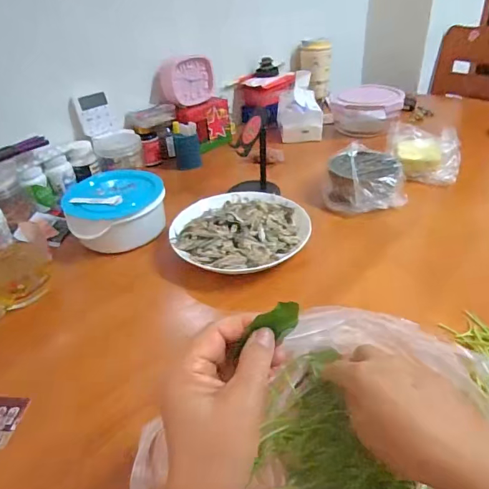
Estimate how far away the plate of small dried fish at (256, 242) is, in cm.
61.2
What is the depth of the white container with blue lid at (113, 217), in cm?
62.5
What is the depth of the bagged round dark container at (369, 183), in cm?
67.8
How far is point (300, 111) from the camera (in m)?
0.91
